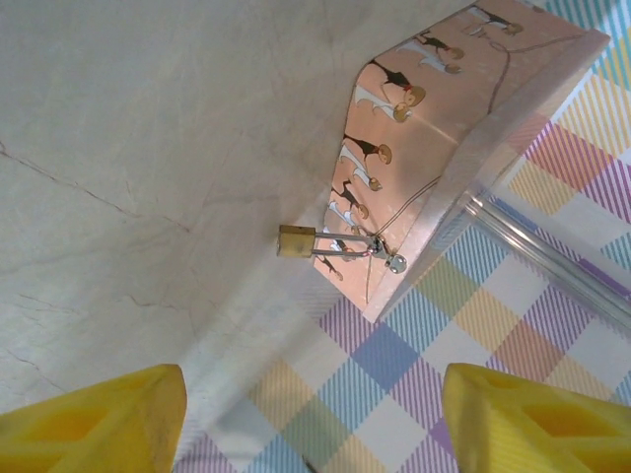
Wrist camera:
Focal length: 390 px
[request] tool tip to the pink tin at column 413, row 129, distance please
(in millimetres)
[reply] The pink tin at column 413, row 129 lies roughly 160 millimetres from the fingertips.
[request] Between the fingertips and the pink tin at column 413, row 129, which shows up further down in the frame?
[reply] The fingertips are further down in the frame.
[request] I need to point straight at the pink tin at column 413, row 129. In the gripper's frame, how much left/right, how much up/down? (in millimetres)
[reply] To center the pink tin at column 413, row 129 on the tool axis, the gripper moves 56 millimetres to the right and 33 millimetres up.
